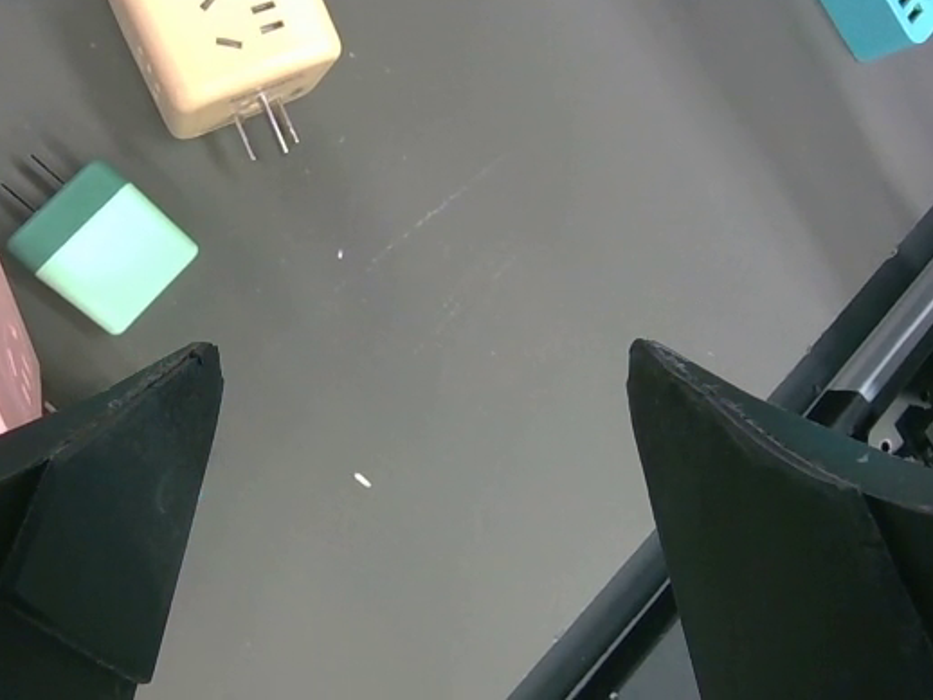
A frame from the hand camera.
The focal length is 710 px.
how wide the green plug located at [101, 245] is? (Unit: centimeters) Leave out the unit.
4.4
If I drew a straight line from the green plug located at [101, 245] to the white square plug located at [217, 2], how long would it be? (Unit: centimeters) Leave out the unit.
8.4
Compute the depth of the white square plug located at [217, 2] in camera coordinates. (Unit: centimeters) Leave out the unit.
21.0
